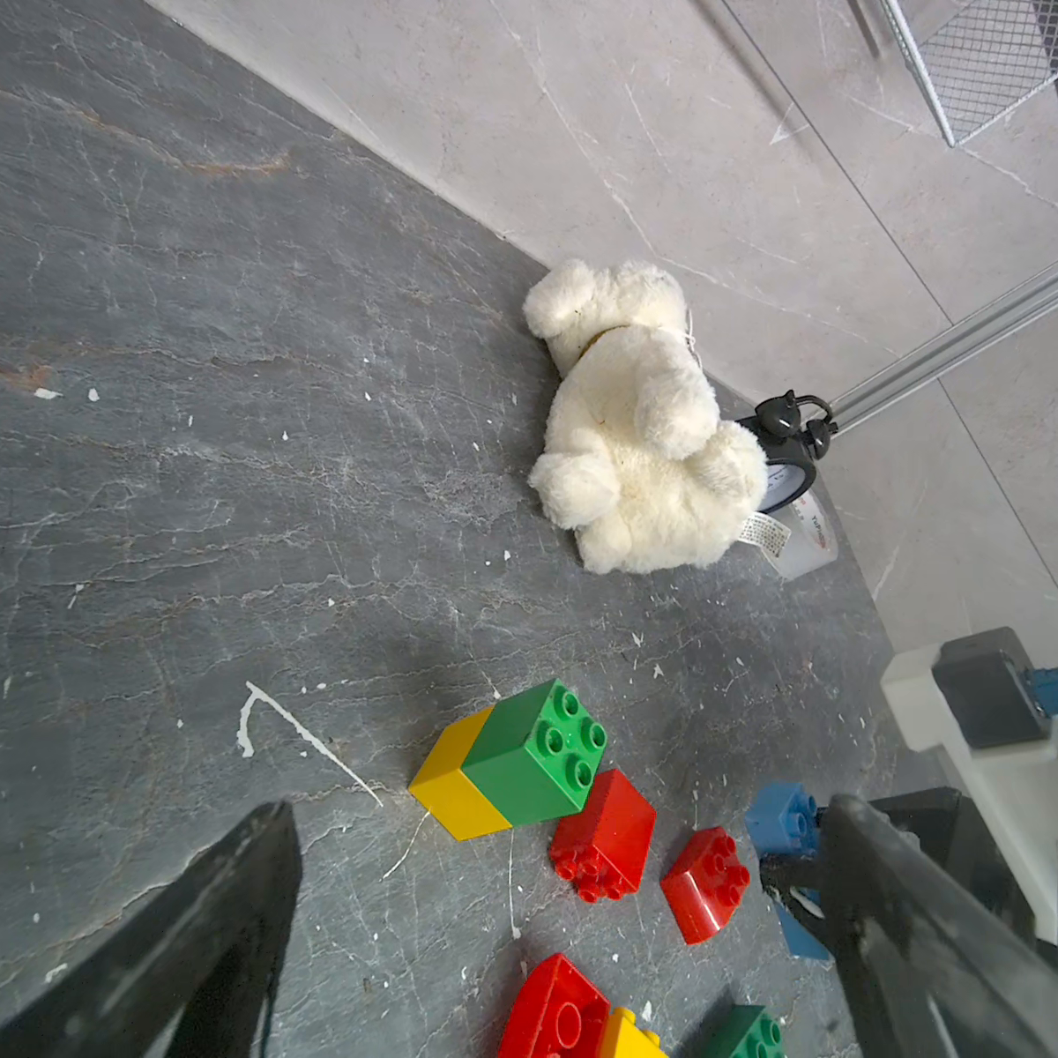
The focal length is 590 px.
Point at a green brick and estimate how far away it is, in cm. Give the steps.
Location: (533, 758)
Edge pixels: (490, 801), (587, 713)
Size in pixels = sqrt((587 - 490)^2 + (801 - 713)^2) = 131 px
True size: about 4.8 cm
Depth = focal length * true size / size in pixels = 590 * 4.8 / 131 = 21.6 cm
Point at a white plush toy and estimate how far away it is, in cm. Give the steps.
Location: (651, 475)
Edge pixels: (549, 274), (694, 563)
Size in pixels = sqrt((694 - 549)^2 + (563 - 274)^2) = 323 px
True size: about 22.3 cm
Depth = focal length * true size / size in pixels = 590 * 22.3 / 323 = 40.7 cm
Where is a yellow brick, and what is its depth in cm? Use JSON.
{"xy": [445, 791], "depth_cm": 23.8}
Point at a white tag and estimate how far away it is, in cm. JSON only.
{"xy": [763, 531], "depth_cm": 39.7}
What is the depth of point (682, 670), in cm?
42.0
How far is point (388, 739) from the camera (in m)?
0.254
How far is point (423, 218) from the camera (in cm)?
44.8
